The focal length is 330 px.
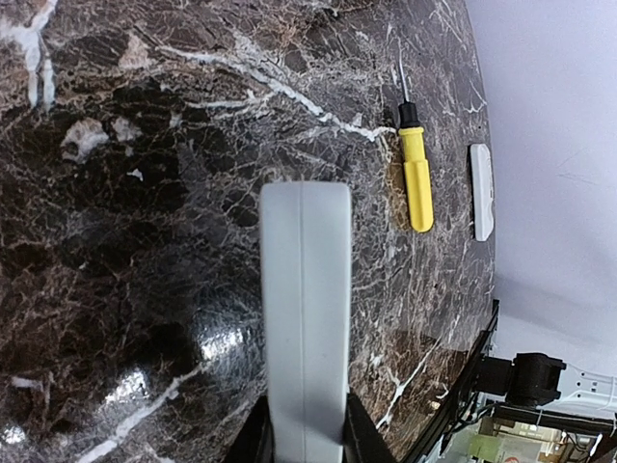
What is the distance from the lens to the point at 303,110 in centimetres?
16.1

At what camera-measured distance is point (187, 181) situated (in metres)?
0.118

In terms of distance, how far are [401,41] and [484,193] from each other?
9.49 inches

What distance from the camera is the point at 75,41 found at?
8.0cm

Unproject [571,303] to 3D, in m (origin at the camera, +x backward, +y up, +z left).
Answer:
(-0.503, -0.143, -0.549)

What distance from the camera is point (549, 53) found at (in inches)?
17.38

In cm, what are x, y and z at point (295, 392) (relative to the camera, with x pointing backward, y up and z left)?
(-7.3, -3.8, 0.1)

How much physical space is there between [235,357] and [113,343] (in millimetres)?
56

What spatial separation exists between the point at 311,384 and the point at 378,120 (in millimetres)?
188

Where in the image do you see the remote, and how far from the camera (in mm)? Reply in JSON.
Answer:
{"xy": [482, 193], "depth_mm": 389}

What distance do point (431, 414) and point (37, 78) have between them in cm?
45.5

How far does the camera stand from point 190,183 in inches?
4.67

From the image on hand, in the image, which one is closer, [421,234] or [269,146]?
[269,146]

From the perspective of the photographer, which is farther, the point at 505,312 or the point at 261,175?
the point at 505,312

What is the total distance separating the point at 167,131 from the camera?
4.33 inches

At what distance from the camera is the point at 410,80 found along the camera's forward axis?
0.837 ft

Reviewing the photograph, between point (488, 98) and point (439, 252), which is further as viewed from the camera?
point (488, 98)

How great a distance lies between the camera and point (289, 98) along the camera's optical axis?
0.154 m
